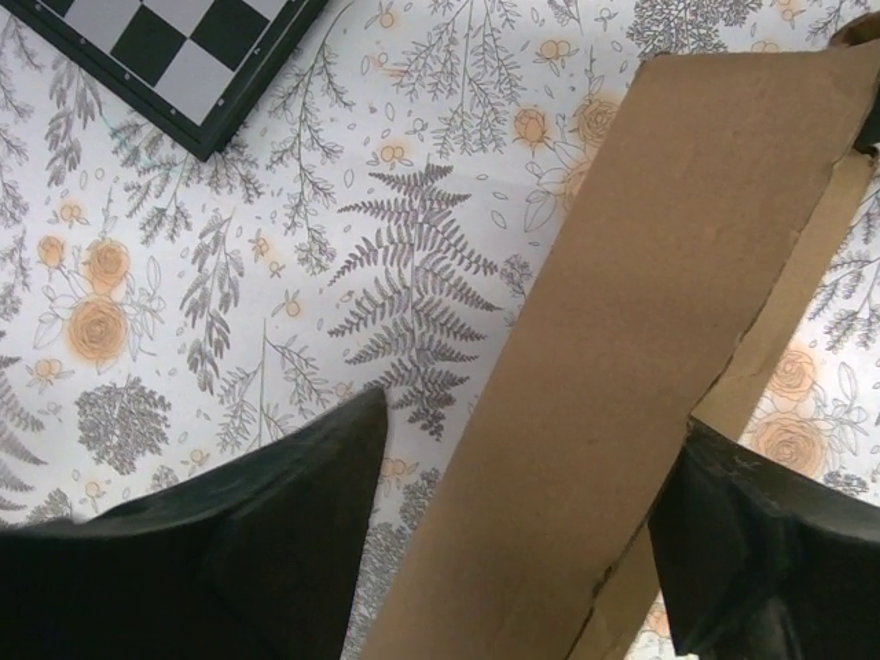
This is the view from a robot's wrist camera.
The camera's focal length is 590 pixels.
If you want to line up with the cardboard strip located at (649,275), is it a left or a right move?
right

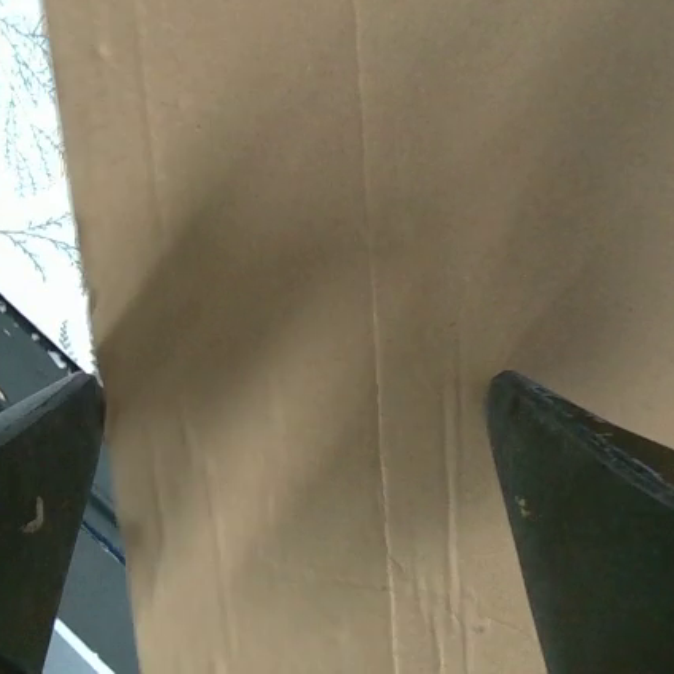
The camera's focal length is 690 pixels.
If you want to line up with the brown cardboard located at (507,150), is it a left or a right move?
right

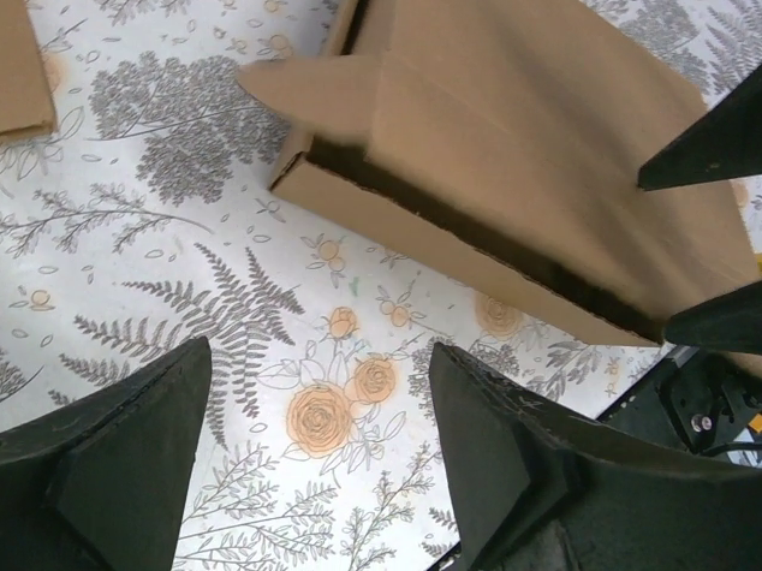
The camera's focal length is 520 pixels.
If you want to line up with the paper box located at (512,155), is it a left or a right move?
right

